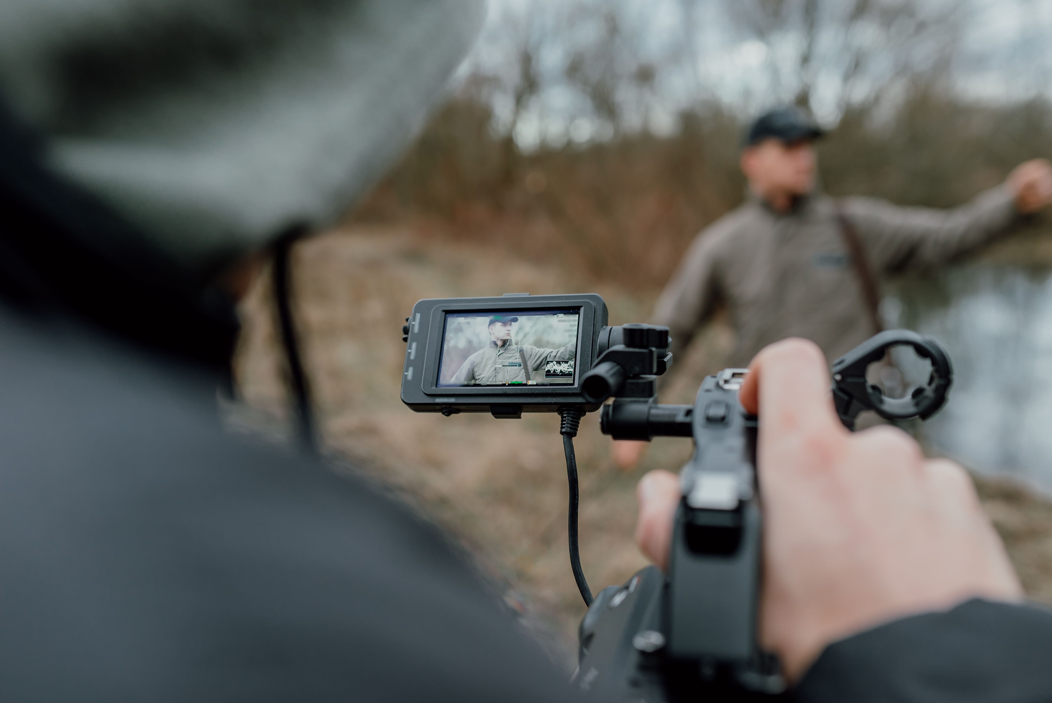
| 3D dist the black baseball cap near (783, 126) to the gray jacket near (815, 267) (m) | 0.4 |
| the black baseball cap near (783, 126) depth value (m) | 2.8 |
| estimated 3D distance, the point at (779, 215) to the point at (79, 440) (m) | 2.6 |
